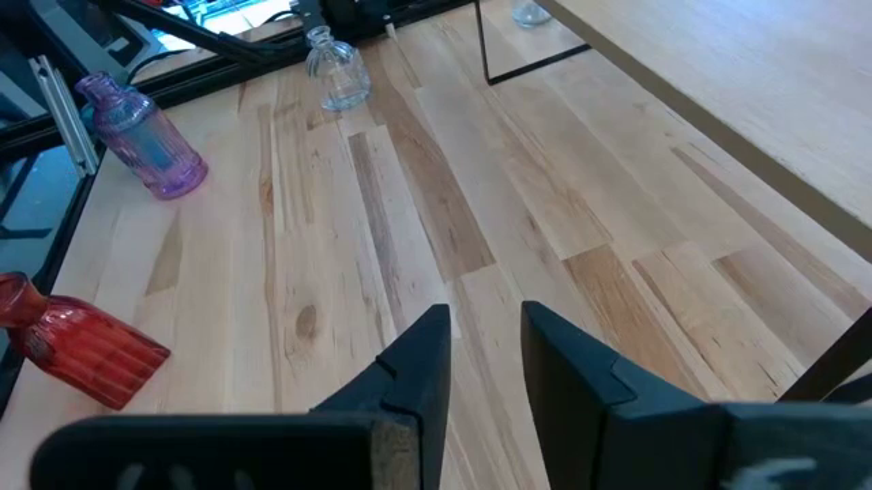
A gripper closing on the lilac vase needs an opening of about 62 millimetres.
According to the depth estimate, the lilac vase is 437 millimetres from the camera.
